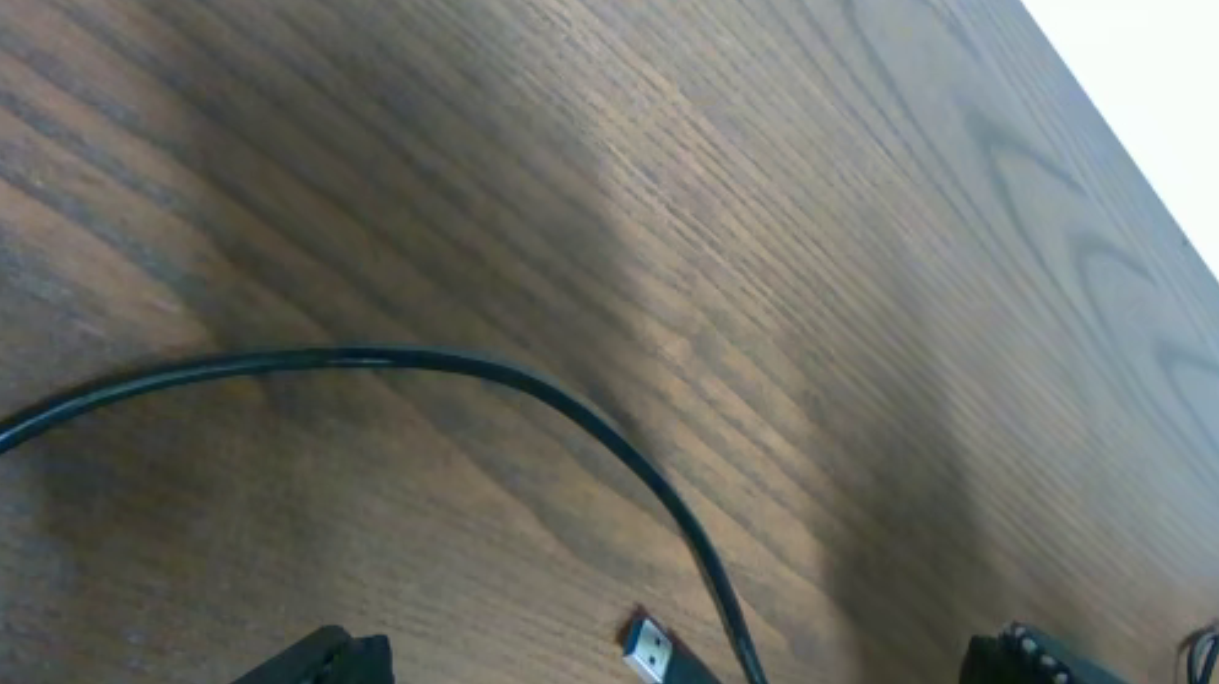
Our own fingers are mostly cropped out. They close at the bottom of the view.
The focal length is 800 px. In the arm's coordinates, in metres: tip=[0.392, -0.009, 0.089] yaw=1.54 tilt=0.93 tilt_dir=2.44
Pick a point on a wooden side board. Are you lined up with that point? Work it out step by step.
Wooden side board: pixel (729, 180)
Going straight down, the gripper lands at: (383, 625)
Error right in the image ≈ 0.096 m
Error up in the image ≈ 0.133 m
Image right, in the arm's axes = (cos(yaw), sin(yaw)) = (cos(1.54), sin(1.54)) = (0.031, 1.000)
Image up, in the arm's axes = (-sin(yaw), cos(yaw)) = (-1.000, 0.031)
Move = error right * image right + error up * image up = 0.096 * (0.031, 1.000) + 0.133 * (-1.000, 0.031) = (-0.130, 0.100) m
New position = tip + move = (0.392, -0.009) + (-0.130, 0.100) = (0.262, 0.091) m
Distance to move = sqrt((-0.130)^2 + 0.100^2) = 0.164 m
Lined up (within 0.02 m)? 0.164 >= 0.02, so no
